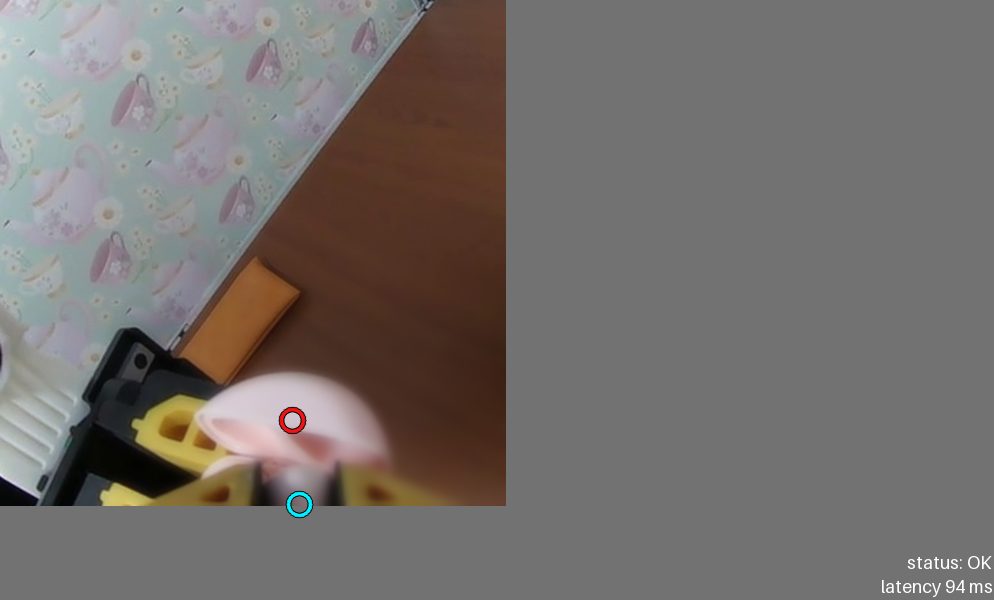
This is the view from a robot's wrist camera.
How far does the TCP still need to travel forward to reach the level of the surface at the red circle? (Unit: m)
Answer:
0.010 meters.
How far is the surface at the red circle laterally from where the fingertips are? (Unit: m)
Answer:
0.005 meters left.
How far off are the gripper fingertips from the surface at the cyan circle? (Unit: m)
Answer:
0.011 meters.
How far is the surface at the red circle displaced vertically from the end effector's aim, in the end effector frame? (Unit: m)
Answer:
0.009 meters up.
